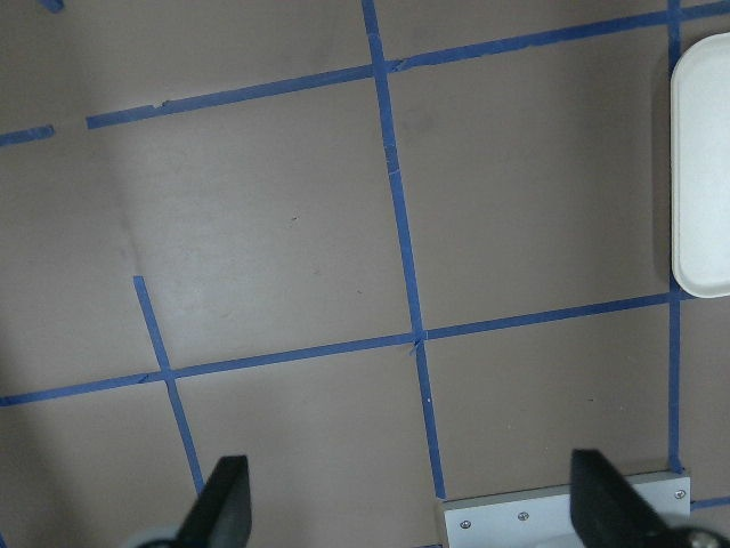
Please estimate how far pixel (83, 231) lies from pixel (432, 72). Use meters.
My estimate is 0.333 meters.

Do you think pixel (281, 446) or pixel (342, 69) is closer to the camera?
Pixel (342, 69), it seems.

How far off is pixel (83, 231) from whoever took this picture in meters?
Depth: 0.472 meters.

